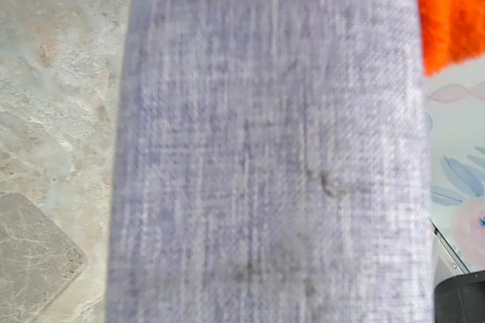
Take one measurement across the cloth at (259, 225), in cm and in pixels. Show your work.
Physical size ~ 5.4 cm
Edges: (111, 225), (430, 225)
Size in pixels = 430 - 111 = 319 px
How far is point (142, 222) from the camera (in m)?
0.066
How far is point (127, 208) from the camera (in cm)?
6.7
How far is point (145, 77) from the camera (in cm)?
6.9
